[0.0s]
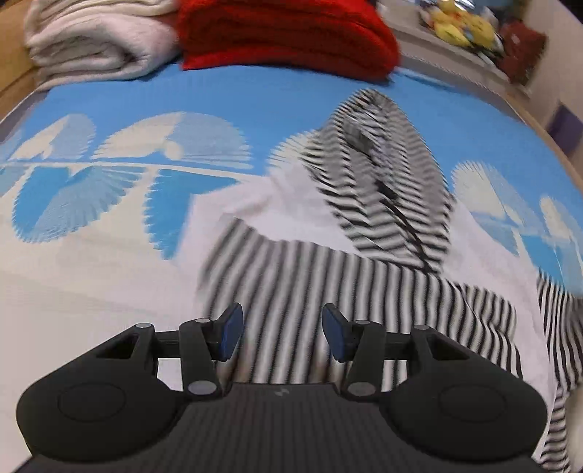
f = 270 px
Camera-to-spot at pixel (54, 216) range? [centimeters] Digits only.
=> 27.1
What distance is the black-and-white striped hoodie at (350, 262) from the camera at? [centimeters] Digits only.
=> 27.2
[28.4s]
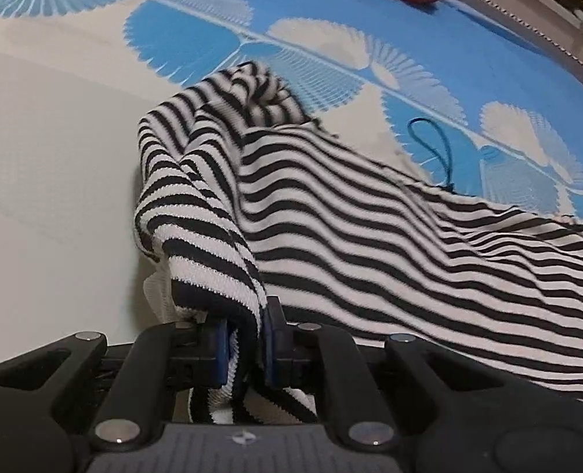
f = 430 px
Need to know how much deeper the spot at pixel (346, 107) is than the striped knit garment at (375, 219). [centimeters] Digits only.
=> 17.0
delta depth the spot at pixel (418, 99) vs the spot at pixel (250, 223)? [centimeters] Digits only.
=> 27.4
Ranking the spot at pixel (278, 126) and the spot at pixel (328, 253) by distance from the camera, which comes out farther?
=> spot at pixel (278, 126)
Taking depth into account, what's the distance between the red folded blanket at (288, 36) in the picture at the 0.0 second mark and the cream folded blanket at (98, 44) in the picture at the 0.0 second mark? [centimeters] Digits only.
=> 50.9
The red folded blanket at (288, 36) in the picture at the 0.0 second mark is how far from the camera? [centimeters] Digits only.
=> 50.2
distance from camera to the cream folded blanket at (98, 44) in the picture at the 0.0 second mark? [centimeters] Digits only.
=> 44.3
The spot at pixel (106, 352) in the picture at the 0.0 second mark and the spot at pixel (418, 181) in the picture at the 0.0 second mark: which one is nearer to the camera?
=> spot at pixel (106, 352) in the picture at the 0.0 second mark
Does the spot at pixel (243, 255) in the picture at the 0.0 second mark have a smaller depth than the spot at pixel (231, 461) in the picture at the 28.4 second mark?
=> No
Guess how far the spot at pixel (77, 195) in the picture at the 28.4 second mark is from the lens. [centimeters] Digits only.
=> 25.4
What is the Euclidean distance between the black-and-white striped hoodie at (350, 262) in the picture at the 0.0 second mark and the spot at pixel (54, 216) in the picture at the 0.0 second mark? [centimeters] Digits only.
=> 38.7
